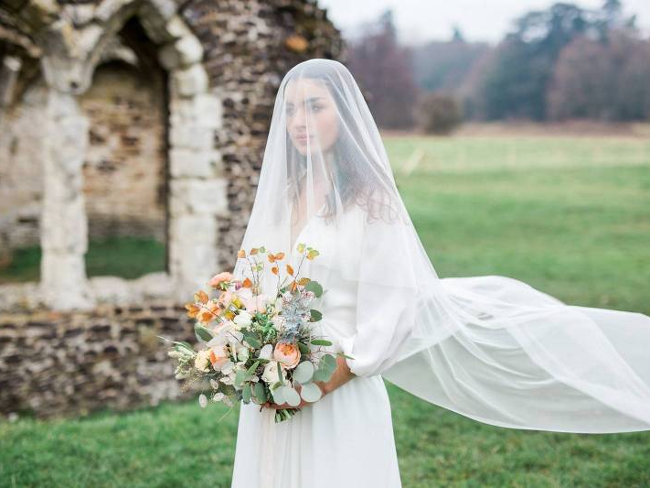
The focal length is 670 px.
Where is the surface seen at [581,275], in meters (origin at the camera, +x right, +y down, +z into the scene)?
(4.57, 0.55, 11.83)

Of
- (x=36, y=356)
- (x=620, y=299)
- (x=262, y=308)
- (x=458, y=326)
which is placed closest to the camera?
(x=262, y=308)

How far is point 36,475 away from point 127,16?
13.5 feet

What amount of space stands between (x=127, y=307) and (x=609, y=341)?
4.86 m

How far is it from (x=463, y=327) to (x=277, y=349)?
3.13 feet

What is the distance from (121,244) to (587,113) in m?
32.0

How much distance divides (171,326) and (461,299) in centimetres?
446

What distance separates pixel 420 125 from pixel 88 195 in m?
30.5

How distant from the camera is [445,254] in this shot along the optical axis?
1383cm

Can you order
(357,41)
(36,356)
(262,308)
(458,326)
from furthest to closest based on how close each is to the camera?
1. (357,41)
2. (36,356)
3. (458,326)
4. (262,308)

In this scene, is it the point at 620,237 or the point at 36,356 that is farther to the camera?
the point at 620,237

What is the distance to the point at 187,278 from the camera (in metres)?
7.01

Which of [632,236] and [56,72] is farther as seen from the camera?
[632,236]

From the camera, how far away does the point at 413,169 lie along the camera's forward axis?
29872mm

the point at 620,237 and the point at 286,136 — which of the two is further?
the point at 620,237

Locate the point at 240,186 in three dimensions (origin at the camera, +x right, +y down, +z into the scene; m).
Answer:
(-0.89, -0.61, 7.15)

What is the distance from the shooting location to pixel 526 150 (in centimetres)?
3185

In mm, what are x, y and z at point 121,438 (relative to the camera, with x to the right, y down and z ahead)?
(-1568, 1491, 5201)

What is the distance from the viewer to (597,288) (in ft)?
35.3

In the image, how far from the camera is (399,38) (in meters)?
53.2

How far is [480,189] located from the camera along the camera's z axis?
24.9 meters

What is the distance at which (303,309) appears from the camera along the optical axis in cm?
216

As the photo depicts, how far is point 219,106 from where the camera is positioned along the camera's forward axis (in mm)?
6964
